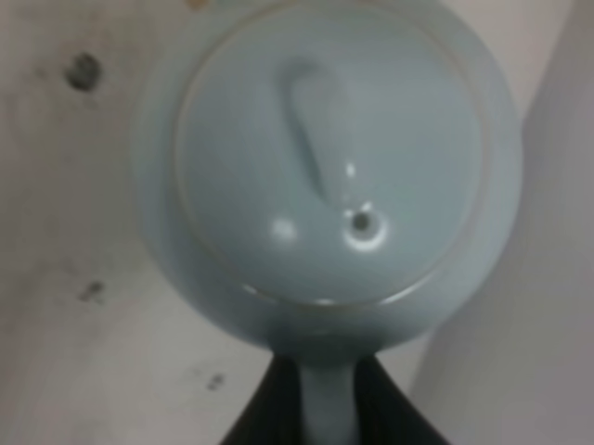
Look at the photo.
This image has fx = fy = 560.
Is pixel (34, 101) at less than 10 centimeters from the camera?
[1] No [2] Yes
[1] No
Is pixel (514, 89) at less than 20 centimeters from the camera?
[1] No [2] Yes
[1] No
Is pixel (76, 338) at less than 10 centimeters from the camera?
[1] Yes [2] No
[2] No
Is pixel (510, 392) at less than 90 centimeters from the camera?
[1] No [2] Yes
[2] Yes
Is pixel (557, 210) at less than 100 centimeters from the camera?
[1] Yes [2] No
[1] Yes
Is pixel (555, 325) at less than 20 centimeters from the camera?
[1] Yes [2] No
[2] No
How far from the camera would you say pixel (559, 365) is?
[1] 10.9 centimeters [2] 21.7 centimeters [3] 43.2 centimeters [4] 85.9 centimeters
[3] 43.2 centimeters
